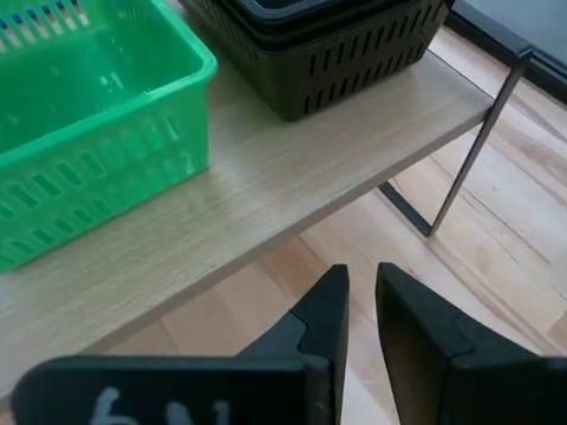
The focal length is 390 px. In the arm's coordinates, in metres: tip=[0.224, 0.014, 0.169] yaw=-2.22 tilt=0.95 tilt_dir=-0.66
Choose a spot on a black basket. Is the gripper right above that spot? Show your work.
Black basket: pixel (311, 64)
Spot straight below the gripper: (337, 395)
Error right in the picture ~ -0.016 m
Error up in the picture ~ 0.097 m
Picture right, in the arm's axes = (cos(yaw), sin(yaw)) = (cos(-2.22), sin(-2.22)) = (-0.605, -0.797)
Picture up, in the arm's axes = (-sin(yaw), cos(yaw)) = (0.797, -0.605)
Move = error right * picture right + error up * picture up = -0.016 * (-0.605, -0.797) + 0.097 * (0.797, -0.605) = (0.087, -0.046) m
Goal = tip + move = (0.224, 0.014) + (0.087, -0.046) = (0.311, -0.032) m
Distance to move = sqrt(0.087**2 + (-0.046)**2) = 0.098 m
Lined up (within 0.02 m)? 0.098 >= 0.02, so no
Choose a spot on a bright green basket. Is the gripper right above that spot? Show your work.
Bright green basket: pixel (77, 76)
Spot straight below the gripper: (337, 395)
Error right in the picture ~ -0.148 m
Error up in the picture ~ 0.137 m
Picture right, in the arm's axes = (cos(yaw), sin(yaw)) = (cos(-2.22), sin(-2.22)) = (-0.605, -0.797)
Picture up, in the arm's axes = (-sin(yaw), cos(yaw)) = (0.797, -0.605)
Move = error right * picture right + error up * picture up = -0.148 * (-0.605, -0.797) + 0.137 * (0.797, -0.605) = (0.199, 0.035) m
Goal = tip + move = (0.224, 0.014) + (0.199, 0.035) = (0.423, 0.049) m
Distance to move = sqrt(0.199**2 + 0.035**2) = 0.202 m
Lined up (within 0.02 m)? 0.202 >= 0.02, so no
